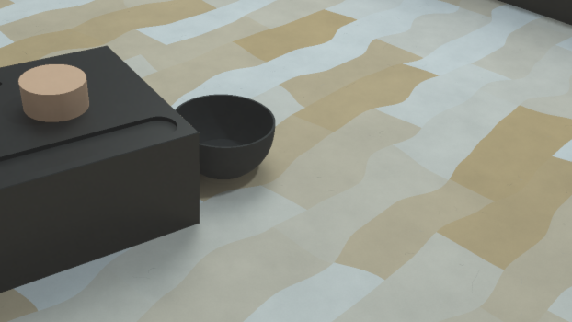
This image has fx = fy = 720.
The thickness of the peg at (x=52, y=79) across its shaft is 4 cm.
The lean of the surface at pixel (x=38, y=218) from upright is 0 degrees.
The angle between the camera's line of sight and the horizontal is 34 degrees.
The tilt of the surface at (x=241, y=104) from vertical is 2 degrees.
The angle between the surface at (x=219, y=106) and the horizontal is 85 degrees.
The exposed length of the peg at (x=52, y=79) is 2 cm.
